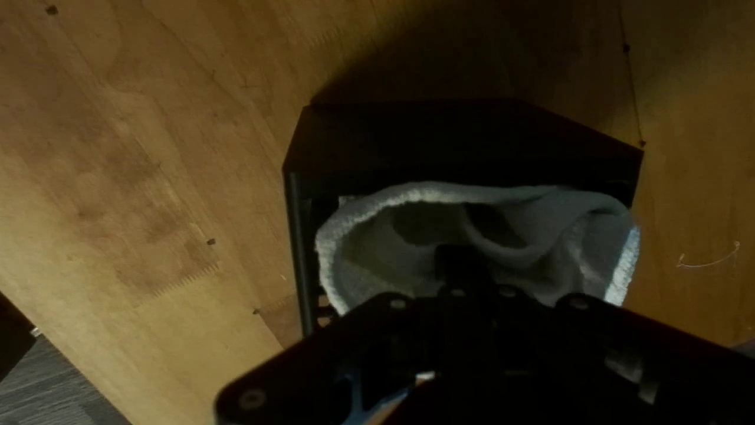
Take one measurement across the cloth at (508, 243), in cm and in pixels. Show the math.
True span: about 11.0 cm
Endpoints: (315, 250), (638, 239)
Span in the image = sqrt((638 - 315)^2 + (250 - 239)^2) = 323 px
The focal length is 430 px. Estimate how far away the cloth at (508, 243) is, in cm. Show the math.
Distance = focal length * true span / span in the image = 430 * 11.0 / 323 = 14.6 cm
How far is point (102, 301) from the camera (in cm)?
31.4
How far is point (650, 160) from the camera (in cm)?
31.2
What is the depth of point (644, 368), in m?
0.10
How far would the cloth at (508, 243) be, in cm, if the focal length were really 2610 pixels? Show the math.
Distance = focal length * true span / span in the image = 2610 * 11.0 / 323 = 88.9 cm
